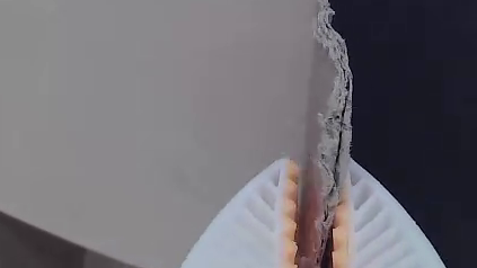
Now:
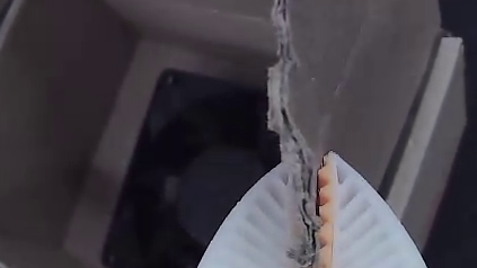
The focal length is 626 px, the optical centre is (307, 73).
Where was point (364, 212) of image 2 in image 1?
moved
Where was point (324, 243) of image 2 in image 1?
moved
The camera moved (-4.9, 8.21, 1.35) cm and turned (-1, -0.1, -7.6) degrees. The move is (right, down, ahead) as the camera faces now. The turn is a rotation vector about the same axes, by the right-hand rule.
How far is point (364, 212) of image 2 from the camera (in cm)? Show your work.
In image 1: it moved, so can't triangulate
Depth ≈ 12.4 cm
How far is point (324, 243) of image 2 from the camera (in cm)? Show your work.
In image 1: it moved, so can't triangulate
Depth ≈ 12.0 cm
